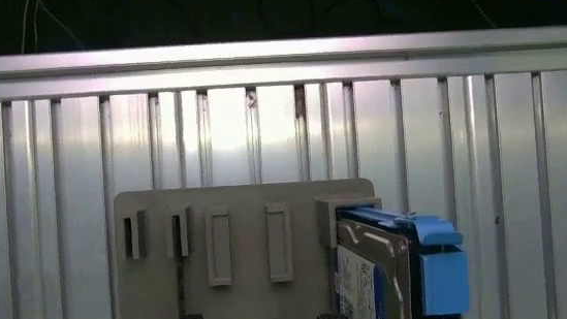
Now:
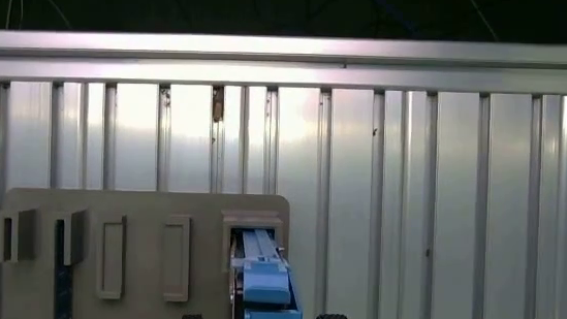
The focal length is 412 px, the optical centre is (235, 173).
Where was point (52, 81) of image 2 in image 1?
[147, 92]
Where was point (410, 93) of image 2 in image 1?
[469, 77]
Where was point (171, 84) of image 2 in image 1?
[257, 86]
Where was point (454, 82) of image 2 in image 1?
[507, 64]
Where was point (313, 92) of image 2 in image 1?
[384, 84]
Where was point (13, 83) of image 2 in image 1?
[112, 97]
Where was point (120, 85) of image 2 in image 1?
[210, 91]
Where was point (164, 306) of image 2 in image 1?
[270, 287]
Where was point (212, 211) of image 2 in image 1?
[305, 197]
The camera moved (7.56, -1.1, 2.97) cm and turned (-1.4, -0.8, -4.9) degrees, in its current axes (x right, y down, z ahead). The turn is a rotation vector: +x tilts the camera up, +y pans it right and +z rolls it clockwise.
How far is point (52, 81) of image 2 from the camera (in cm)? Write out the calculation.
Same point in image 1: (147, 92)
Lens distortion: small
Corrected for the turn = (147, 92) rotated by (1.4, 0.8, 4.9) degrees = (160, 75)
Shift in x = 160 - 52 = 108 px
Pixels from centre = 160 - 235 = -75 px
Depth = (focal length · move right - pixels from centre · move ahead) / shift = (412 · 7.56 - (-75) · 2.97) / 108 = (3114.72 - (-222.75)) / 108 = 3337.47 / 108 = 30.9 cm
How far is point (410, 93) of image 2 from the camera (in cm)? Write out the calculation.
Same point in image 1: (469, 77)
Lens distortion: small
Corrected for the turn = (469, 77) rotated by (1.4, 0.8, 4.9) degrees = (486, 86)
Shift in x = 486 - 410 = 76 px
Pixels from centre = 486 - 235 = 251 px
Depth = (focal length · move right - pixels from centre · move ahead) / shift = (412 · 7.56 - 251 · 2.97) / 76 = (3114.72 - 745.47) / 76 = 2369.25 / 76 = 31.2 cm
